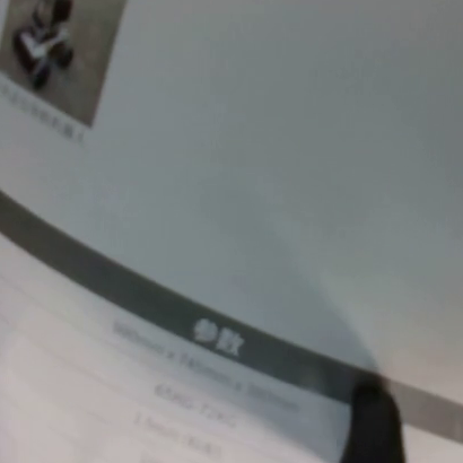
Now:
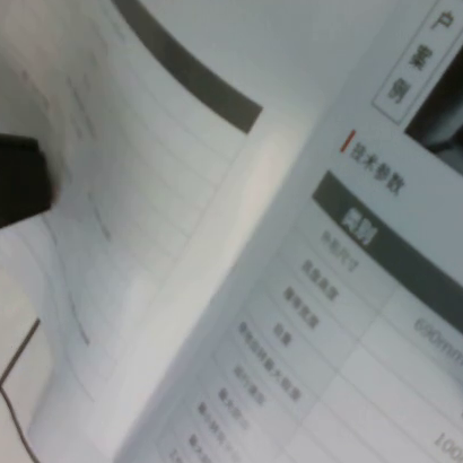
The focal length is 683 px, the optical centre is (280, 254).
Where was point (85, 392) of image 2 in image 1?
out of view
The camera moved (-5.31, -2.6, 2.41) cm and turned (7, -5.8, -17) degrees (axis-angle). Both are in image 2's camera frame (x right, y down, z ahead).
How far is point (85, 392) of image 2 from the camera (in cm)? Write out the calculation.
Match in image 1: out of view, so can't triangulate
Estimated depth ≈ 22.3 cm
